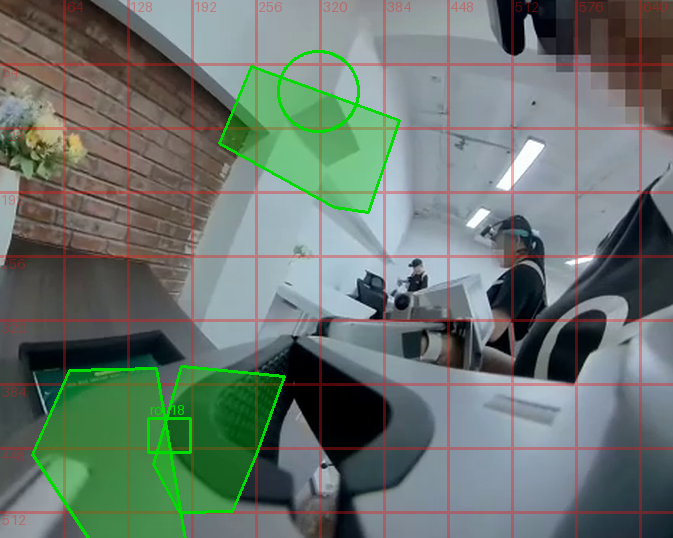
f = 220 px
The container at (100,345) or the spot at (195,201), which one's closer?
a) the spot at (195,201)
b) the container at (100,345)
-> b)
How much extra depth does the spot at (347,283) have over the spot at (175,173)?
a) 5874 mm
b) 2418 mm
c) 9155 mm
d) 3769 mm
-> b)
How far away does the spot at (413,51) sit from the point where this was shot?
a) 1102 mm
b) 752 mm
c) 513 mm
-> b)
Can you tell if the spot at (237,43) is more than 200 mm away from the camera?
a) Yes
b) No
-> a)
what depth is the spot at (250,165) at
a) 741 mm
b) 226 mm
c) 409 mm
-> a)
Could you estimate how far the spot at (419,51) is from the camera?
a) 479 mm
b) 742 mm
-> b)
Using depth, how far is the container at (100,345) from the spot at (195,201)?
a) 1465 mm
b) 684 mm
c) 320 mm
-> b)
